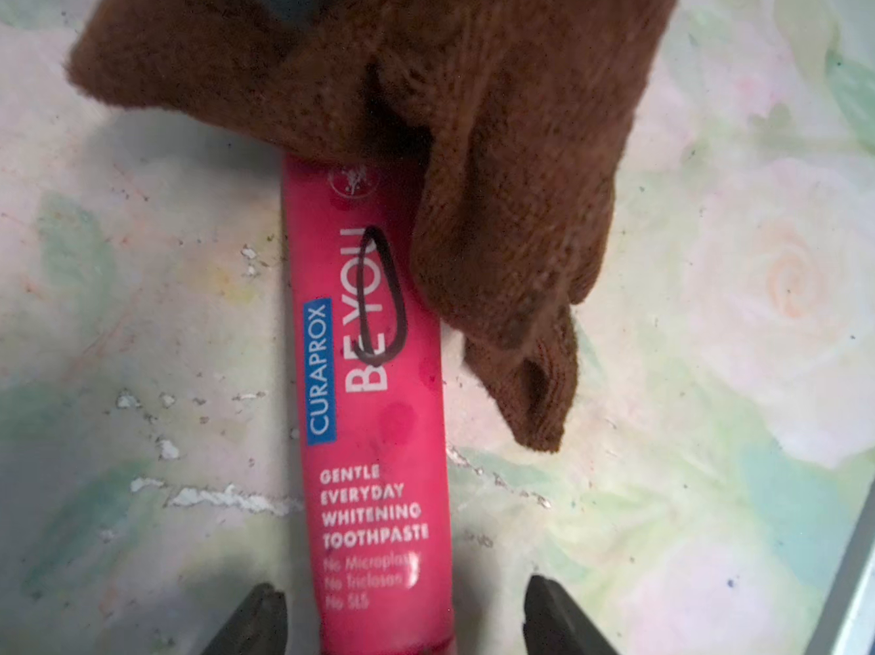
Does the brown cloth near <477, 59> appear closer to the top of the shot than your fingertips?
yes

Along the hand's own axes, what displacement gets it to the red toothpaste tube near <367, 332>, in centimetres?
0.8 cm to the left, then 4.6 cm up, then 2.0 cm forward

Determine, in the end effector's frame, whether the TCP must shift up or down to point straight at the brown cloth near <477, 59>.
up

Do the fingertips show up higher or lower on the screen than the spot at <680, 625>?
higher

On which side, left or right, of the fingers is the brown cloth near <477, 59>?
right

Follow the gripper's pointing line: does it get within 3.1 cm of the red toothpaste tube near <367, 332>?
no

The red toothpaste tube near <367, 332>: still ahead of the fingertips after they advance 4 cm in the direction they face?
no

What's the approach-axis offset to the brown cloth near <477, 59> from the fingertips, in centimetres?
1.1 cm

